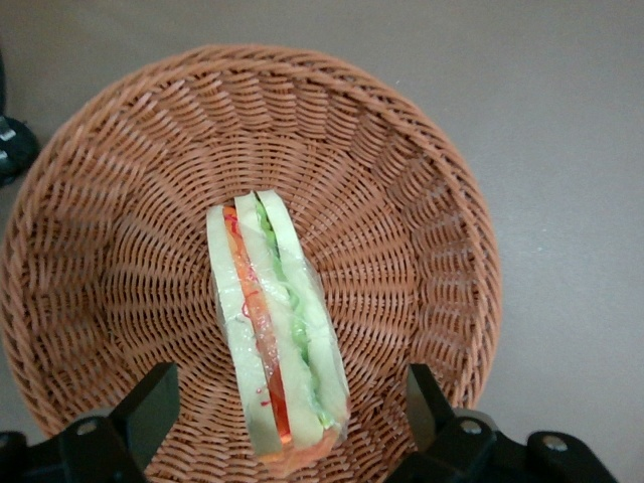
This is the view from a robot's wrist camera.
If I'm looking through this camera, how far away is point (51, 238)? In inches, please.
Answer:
approx. 9.2 inches
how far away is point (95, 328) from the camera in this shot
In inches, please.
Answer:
approx. 10.3 inches
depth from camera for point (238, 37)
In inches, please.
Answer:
approx. 10.6 inches
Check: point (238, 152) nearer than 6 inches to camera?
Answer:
no
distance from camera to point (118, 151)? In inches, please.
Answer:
approx. 9.4 inches
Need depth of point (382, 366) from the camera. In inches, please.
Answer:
approx. 10.7 inches
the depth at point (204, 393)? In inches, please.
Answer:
approx. 10.6 inches
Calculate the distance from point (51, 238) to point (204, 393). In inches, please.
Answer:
approx. 5.5 inches
